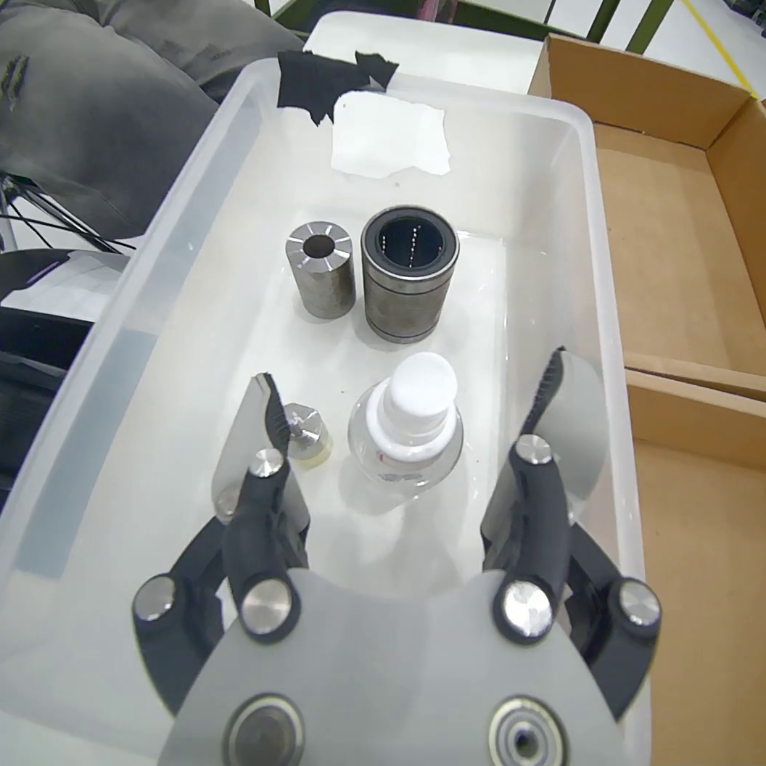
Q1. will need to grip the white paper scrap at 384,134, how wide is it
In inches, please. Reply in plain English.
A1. The true width of the white paper scrap at 384,134 is 2 in.

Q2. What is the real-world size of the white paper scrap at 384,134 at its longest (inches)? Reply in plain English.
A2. Measured end to end, the white paper scrap at 384,134 is approximately 3 in.

